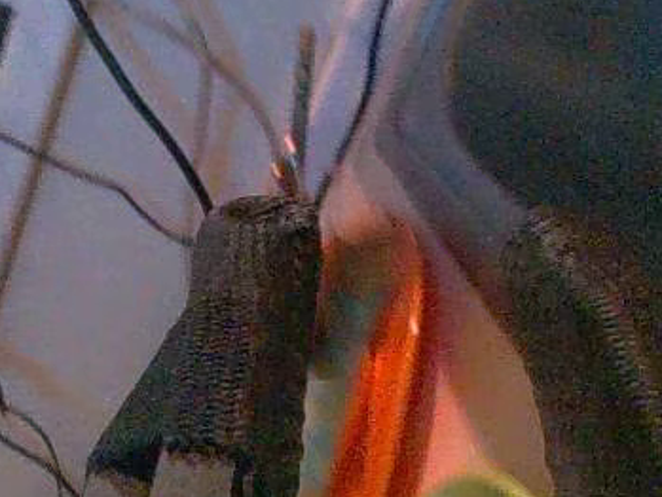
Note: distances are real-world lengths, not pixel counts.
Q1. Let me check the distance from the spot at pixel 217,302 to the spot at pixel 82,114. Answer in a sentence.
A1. The 3D distance between the spot at pixel 217,302 and the spot at pixel 82,114 comes to 46.7 centimetres.

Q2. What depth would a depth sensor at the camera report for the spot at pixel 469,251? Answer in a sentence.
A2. From where the picture was taken, the spot at pixel 469,251 is about 30.2 centimetres away.

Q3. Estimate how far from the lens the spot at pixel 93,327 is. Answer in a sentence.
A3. The z-distance from the camera to the spot at pixel 93,327 is 57.1 centimetres.

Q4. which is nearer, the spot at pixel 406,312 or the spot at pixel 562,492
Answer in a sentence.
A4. The nearer to the camera, of the spot at pixel 406,312 and the spot at pixel 562,492, is the spot at pixel 562,492.

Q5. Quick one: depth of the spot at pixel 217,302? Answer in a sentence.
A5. The range from the camera to the spot at pixel 217,302 is 7.7 centimetres.

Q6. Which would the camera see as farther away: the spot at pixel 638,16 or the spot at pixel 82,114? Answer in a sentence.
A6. In this photo, of the spot at pixel 638,16 and the spot at pixel 82,114, the more distant one is the spot at pixel 82,114.

